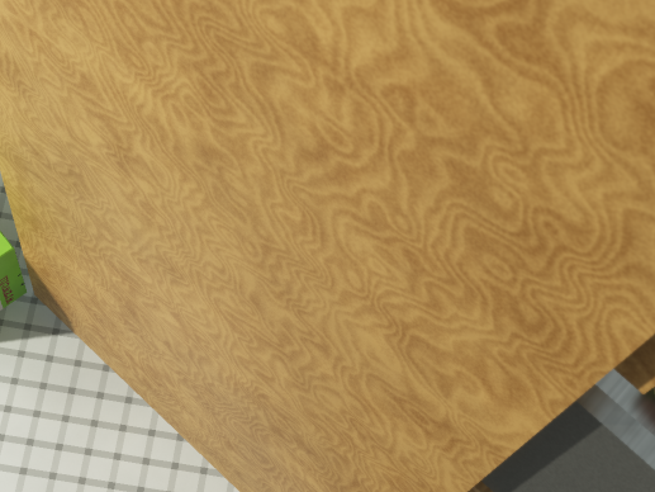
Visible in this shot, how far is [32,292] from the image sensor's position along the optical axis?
815mm

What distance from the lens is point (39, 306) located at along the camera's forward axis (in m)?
0.813

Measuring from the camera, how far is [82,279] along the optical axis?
0.679m

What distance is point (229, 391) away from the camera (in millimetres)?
619

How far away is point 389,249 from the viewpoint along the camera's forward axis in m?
0.361

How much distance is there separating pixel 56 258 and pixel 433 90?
443mm

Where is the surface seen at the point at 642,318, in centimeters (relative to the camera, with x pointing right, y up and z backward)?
(7.2, -1.7, -28.8)

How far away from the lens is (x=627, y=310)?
290 mm

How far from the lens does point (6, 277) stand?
2.526 feet

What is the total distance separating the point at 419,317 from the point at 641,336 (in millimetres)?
98

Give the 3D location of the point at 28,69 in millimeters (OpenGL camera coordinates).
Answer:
(-115, 68, -485)

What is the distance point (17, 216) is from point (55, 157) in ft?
0.489

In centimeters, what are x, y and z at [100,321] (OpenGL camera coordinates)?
(-13.0, -4.3, -72.3)

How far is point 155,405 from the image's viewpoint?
784mm

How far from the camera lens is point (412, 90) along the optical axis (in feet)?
0.949
